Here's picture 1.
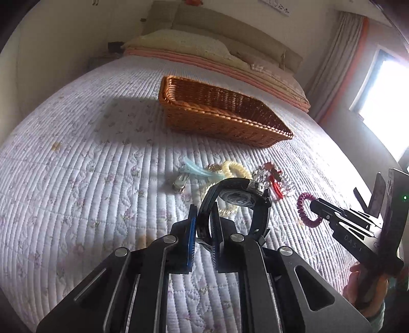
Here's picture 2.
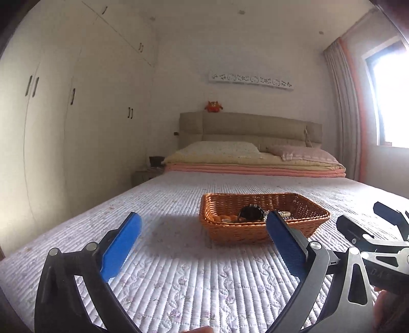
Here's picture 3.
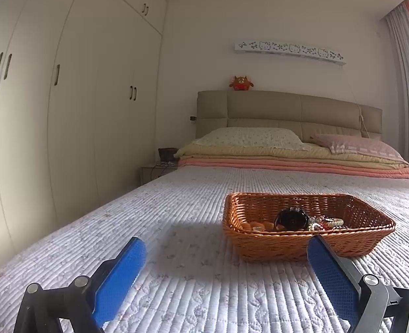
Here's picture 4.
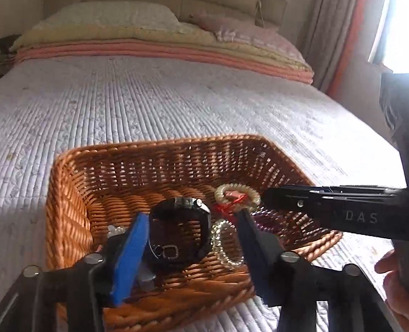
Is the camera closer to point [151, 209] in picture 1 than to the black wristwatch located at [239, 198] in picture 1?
No

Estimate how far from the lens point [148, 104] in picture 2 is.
193.9 cm

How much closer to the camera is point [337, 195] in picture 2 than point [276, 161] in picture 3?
57.1 cm

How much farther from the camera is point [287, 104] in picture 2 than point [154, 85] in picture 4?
117.2 cm

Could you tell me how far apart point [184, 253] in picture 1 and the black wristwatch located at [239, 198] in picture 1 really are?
7.4 cm

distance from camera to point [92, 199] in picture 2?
107.0 cm

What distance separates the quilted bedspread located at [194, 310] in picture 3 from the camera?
17.6 cm

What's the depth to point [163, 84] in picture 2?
192.3 cm

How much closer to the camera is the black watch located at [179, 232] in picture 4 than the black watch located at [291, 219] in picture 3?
10.3 cm

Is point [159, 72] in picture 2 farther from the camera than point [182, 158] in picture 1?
Yes

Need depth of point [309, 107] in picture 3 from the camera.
157.5 cm

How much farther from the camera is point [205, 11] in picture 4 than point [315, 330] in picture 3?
116.7 cm

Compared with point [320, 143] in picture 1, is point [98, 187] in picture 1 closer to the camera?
Yes

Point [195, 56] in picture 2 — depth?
181.1 cm

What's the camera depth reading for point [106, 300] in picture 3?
6.4 cm

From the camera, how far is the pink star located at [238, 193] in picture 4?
25.7 cm

